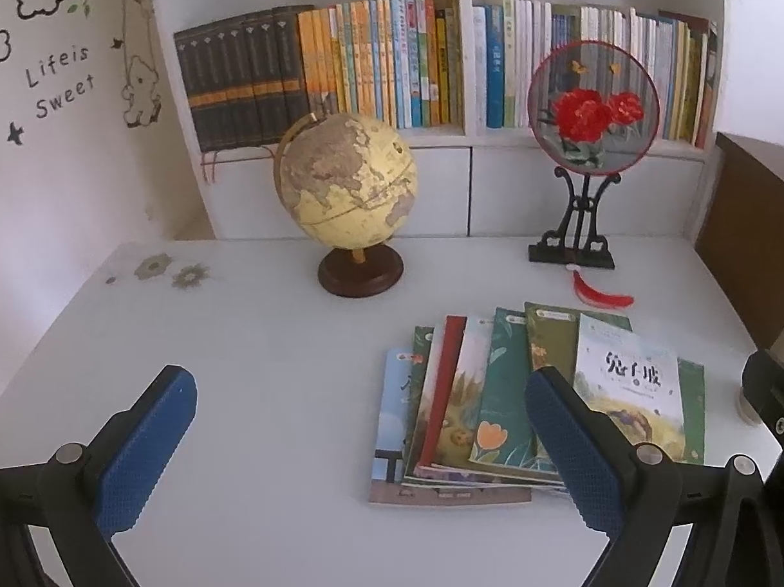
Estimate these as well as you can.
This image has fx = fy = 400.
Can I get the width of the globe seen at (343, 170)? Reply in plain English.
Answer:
The physical width of the globe seen at (343, 170) comes out to 0.172 m.
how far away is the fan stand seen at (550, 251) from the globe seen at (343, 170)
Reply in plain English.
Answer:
Taking depth into account, the globe seen at (343, 170) and the fan stand seen at (550, 251) are 0.379 m apart.
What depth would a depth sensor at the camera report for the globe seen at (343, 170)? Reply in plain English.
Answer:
The globe seen at (343, 170) has a depth from the camera of 0.462 m.
